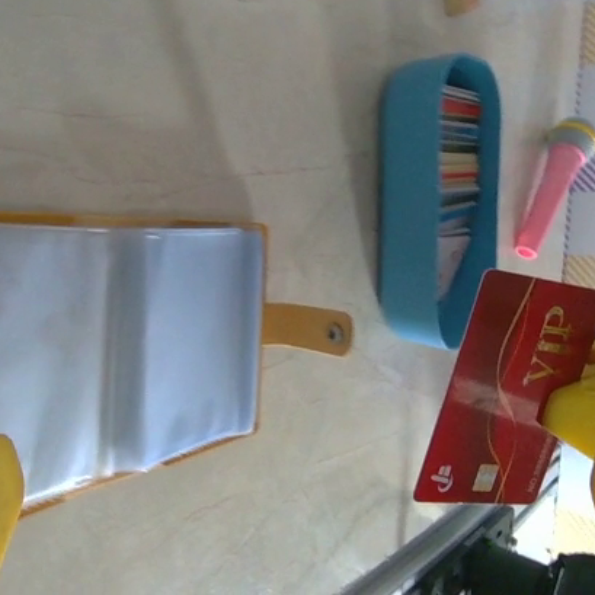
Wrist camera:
the depth move for the red credit card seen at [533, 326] to reach the blue tray seen at [410, 118], relative to the camera, is farther
To place the red credit card at the blue tray seen at [410, 118], the robot would have to move it horizontally to the left in the image.
Sliding the blue tray seen at [410, 118] over to the red credit card would move it in the image in this vertical direction: down.
